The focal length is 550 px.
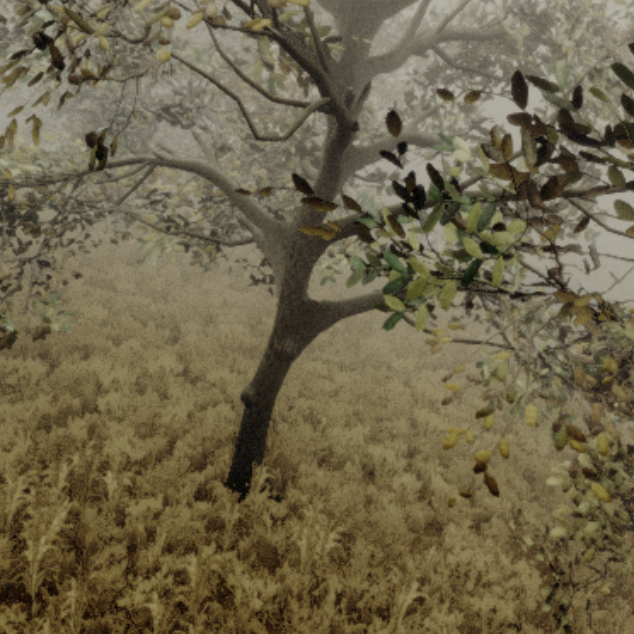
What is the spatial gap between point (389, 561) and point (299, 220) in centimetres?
413

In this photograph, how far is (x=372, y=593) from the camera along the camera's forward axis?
5.97 meters

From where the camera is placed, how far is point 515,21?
273 inches

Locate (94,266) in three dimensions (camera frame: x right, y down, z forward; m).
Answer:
(-6.09, -1.45, 15.03)

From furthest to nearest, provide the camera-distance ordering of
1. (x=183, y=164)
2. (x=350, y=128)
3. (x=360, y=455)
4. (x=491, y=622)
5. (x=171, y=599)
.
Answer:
(x=360, y=455) > (x=183, y=164) > (x=491, y=622) > (x=171, y=599) > (x=350, y=128)

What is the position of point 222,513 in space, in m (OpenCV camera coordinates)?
(-1.07, 2.20, 6.53)

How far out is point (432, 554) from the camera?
700 cm

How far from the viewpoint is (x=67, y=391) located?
27.8 ft

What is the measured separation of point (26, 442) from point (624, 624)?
7.34m

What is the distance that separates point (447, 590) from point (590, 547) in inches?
69.1

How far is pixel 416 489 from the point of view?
8.40m

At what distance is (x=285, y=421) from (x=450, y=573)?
3.74 m

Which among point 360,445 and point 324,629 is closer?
point 324,629

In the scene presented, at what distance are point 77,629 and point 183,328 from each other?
23.4 feet

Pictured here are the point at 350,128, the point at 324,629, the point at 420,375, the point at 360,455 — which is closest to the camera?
the point at 350,128

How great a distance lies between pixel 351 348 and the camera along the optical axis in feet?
40.6

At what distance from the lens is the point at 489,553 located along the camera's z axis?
7216 millimetres

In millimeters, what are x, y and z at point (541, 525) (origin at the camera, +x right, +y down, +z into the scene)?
(3069, 2796, 7765)

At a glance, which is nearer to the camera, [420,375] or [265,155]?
[265,155]

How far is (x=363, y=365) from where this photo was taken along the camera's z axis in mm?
12359

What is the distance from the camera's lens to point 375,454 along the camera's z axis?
27.7 ft

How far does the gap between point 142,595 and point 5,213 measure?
5711mm
